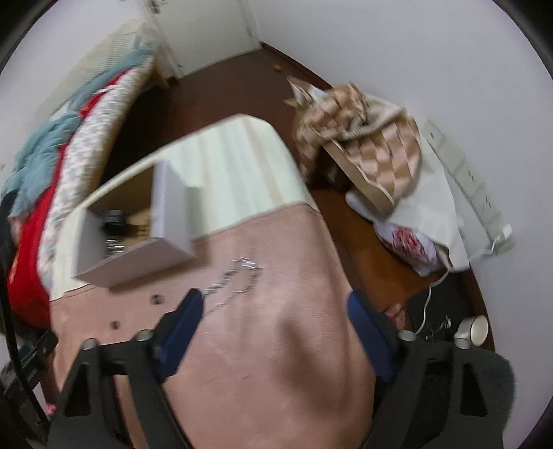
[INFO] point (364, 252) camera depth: 24.9 inches
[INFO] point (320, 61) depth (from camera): 34.2 inches
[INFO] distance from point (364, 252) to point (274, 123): 29.8 inches
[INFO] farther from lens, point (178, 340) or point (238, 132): Point (238, 132)
